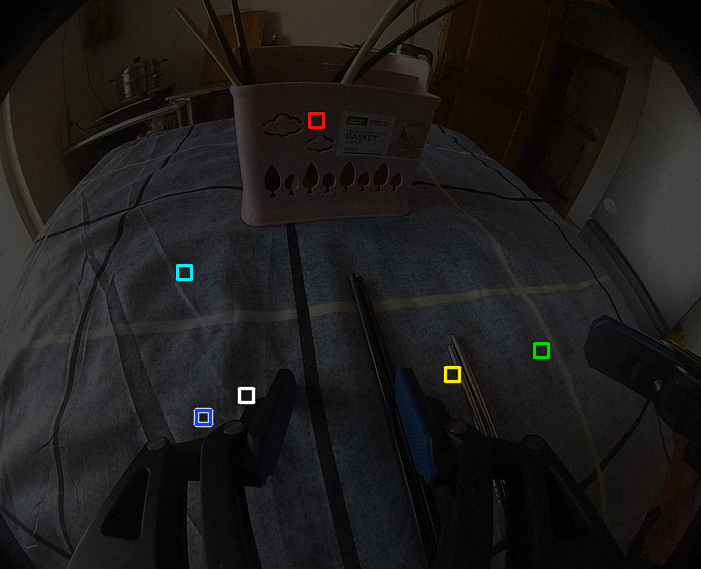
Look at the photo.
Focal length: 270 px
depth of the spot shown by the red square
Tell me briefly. 143 millimeters or so.
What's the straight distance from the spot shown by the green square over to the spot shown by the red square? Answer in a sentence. It's about 218 millimeters.
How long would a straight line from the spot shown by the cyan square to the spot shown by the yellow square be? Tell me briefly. Estimated: 178 millimeters.
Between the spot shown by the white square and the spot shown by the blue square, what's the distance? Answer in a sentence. My estimate is 24 millimeters.
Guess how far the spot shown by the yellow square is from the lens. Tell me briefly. 138 millimeters, roughly.
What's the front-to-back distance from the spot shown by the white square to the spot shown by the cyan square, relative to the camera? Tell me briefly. 38 millimeters farther.
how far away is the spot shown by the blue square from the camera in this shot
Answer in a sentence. I'd estimate 106 millimeters.
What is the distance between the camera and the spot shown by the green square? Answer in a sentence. It's roughly 152 millimeters from the lens.
